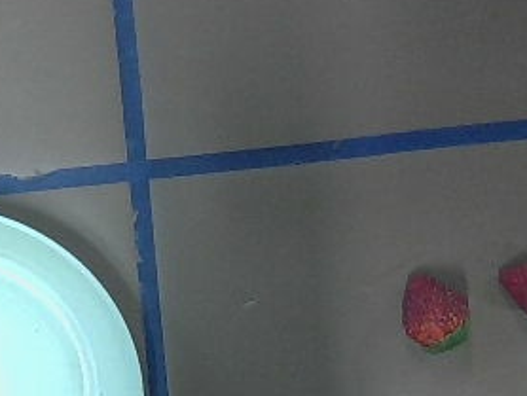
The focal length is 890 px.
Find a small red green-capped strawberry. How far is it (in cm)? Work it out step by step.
Location: (433, 306)
Edges: (432, 351), (438, 281)
Apparent size = sqrt((438 - 432)^2 + (351 - 281)^2) = 70 px
Actual size ≈ 3.5 cm
Distance from the camera = focal length * actual size / apparent size = 890 * 3.5 / 70 = 44.5 cm
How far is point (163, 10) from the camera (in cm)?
43.1
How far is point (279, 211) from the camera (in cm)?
44.9
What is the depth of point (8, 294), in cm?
44.6
